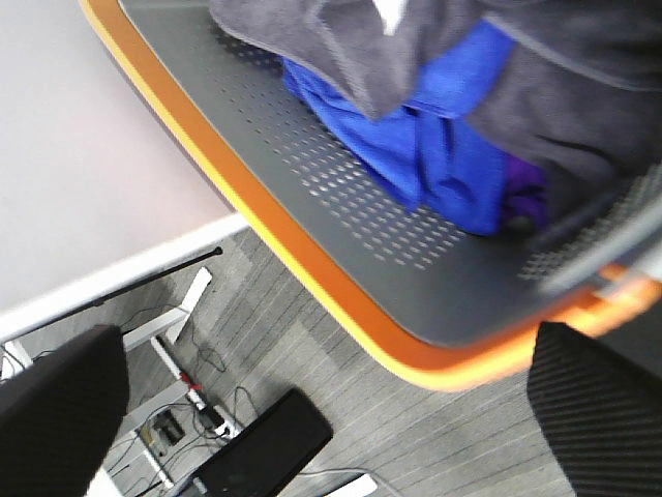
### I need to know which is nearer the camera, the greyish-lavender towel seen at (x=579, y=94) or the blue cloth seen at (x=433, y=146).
The greyish-lavender towel.

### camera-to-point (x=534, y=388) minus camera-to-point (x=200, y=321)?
-158.3 cm.

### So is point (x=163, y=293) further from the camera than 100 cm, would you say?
Yes.

